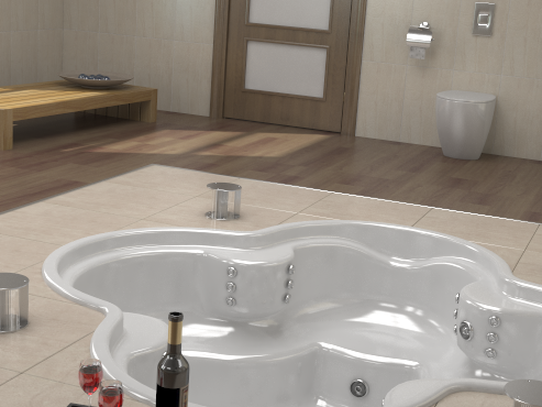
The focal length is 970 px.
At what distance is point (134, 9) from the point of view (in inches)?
272

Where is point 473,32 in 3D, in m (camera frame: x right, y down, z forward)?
(1.26, -1.07, 6.03)

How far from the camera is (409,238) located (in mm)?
4120

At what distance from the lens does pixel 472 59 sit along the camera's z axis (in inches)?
239

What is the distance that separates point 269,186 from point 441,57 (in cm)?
191

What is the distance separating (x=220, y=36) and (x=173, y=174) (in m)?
2.01

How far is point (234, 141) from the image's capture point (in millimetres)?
5964

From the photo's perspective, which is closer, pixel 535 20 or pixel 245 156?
pixel 245 156

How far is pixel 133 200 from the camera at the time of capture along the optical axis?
171 inches

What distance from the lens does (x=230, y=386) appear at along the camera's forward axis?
373 centimetres

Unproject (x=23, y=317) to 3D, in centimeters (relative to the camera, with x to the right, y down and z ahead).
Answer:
(-71, 33, 283)

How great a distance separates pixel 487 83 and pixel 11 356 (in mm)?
4181

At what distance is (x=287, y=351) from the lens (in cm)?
380

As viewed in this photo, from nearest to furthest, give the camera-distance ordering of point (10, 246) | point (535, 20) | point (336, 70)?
point (10, 246) < point (535, 20) < point (336, 70)

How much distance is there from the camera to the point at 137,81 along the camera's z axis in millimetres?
7000

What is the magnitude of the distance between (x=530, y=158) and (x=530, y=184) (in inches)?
31.6

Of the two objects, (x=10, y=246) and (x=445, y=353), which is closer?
(x=10, y=246)

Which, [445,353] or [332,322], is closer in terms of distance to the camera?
[445,353]

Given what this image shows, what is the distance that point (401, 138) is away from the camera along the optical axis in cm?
635

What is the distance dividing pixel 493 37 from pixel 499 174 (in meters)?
0.99

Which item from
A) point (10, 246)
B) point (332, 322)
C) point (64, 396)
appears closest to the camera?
point (64, 396)

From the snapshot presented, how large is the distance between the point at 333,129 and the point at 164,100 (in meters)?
1.27

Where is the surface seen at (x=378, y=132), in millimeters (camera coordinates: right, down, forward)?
(710, -467, 6397)
